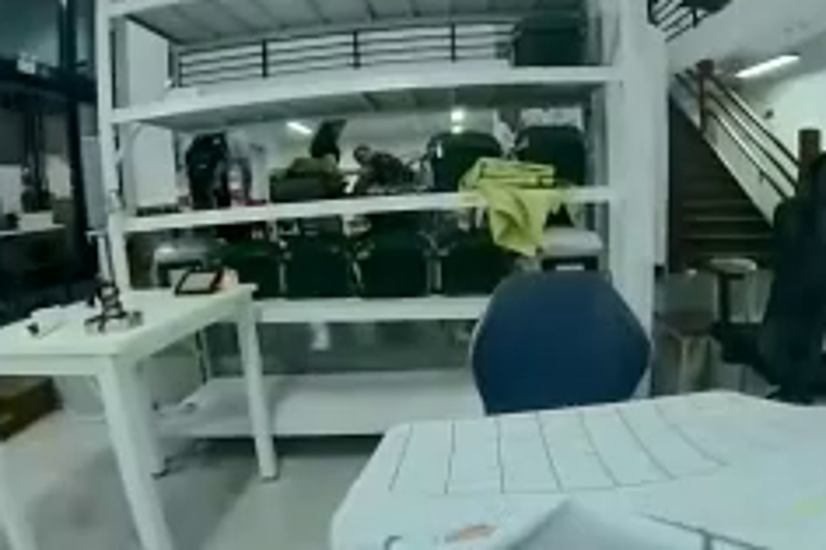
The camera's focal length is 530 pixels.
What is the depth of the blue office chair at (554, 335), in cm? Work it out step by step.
Actual span: about 40.4 cm
Edge pixels: (475, 343), (646, 327)
Apparent span = sqrt((646 - 475)^2 + (343 - 327)^2) = 172 px
Depth = focal length * actual span / apparent span = 530 * 40.4 / 172 = 124.5 cm
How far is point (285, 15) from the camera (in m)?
1.972
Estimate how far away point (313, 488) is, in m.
1.799
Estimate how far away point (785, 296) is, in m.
1.551
